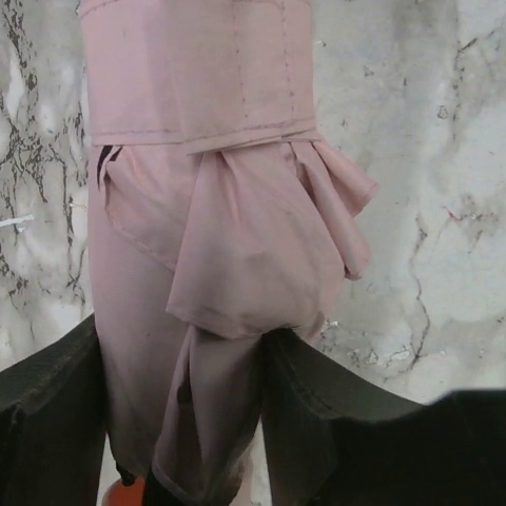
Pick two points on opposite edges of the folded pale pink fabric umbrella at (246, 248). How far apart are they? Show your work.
Actual span ≈ 7.0 cm
Edges: (90, 255), (366, 243)
Apparent span = √((366 − 90)² + (255 − 243)²) = 276 px
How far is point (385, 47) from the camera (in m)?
0.140
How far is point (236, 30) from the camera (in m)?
0.097
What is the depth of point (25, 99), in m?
0.150
